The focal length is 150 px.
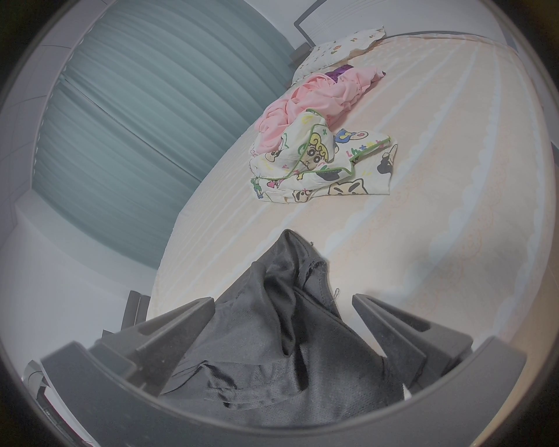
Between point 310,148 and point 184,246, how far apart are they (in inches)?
22.59

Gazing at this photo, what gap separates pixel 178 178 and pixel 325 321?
1770 millimetres

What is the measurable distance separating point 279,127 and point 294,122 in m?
0.054

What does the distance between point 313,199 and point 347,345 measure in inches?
6.53

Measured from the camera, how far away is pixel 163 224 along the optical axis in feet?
5.209

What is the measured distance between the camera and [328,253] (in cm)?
14.7

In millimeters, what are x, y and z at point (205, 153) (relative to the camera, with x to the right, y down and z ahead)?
(-736, -714, 1343)

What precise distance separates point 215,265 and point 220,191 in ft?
1.101

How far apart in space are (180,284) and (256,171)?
15.23 inches

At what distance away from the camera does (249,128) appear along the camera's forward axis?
104.0 centimetres

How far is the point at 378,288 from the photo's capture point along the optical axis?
3.92 inches

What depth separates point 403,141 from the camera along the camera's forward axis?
14.1cm

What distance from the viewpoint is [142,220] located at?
1.452 metres

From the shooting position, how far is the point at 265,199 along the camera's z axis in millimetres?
268

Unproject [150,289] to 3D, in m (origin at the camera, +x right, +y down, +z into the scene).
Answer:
(-1.817, 0.928, 1.626)

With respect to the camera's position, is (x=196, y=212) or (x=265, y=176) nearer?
(x=265, y=176)

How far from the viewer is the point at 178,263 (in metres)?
0.493

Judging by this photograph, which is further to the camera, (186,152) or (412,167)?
(186,152)

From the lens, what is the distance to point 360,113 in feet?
0.733

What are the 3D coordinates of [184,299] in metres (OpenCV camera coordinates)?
(-0.237, 0.189, 0.316)

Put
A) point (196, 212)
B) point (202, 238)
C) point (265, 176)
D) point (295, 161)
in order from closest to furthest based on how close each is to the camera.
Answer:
point (295, 161)
point (265, 176)
point (202, 238)
point (196, 212)

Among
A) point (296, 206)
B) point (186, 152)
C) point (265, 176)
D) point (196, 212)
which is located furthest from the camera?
point (186, 152)

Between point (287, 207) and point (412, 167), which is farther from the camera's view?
point (287, 207)
